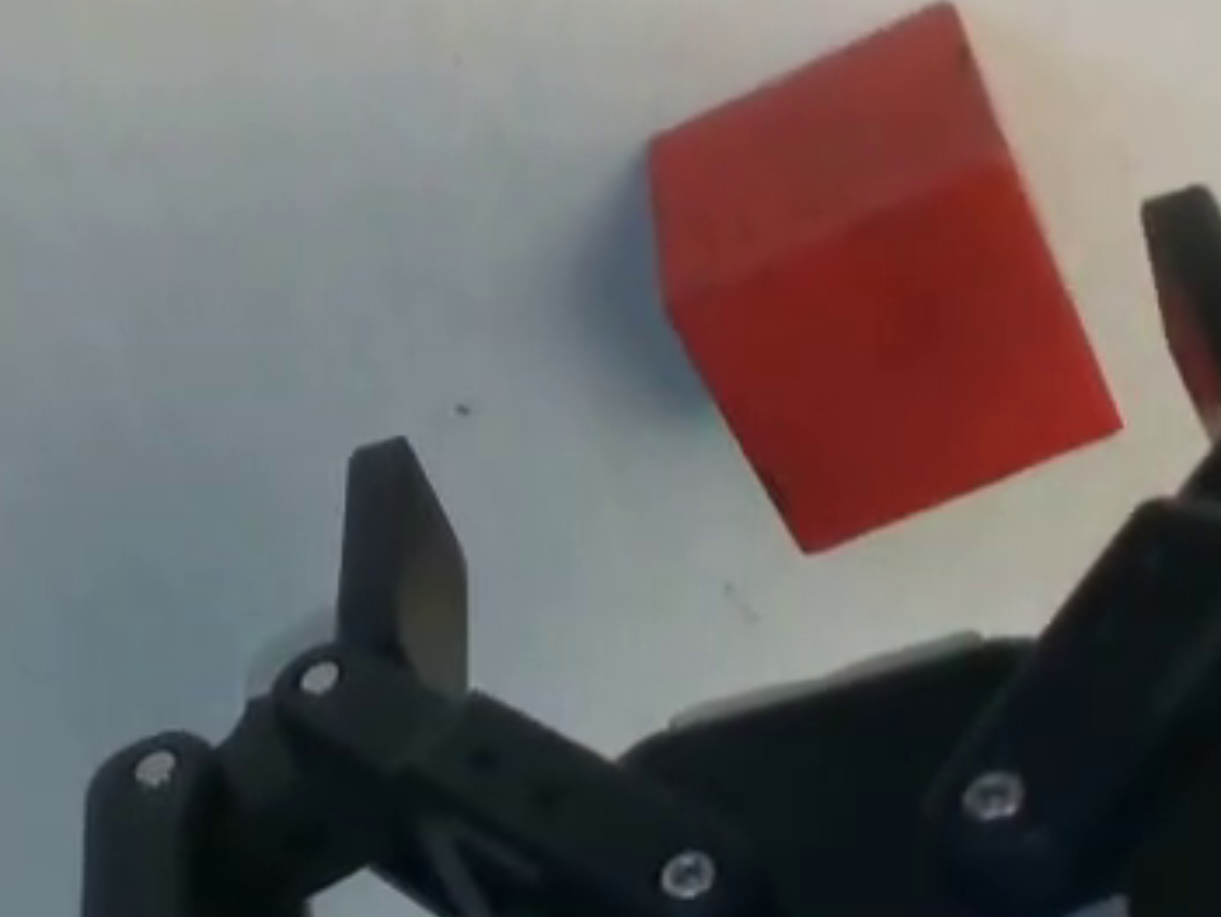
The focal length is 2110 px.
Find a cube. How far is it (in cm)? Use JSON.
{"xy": [884, 273], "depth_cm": 28.2}
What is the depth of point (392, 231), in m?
0.334
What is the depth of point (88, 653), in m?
0.388
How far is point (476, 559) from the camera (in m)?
0.374
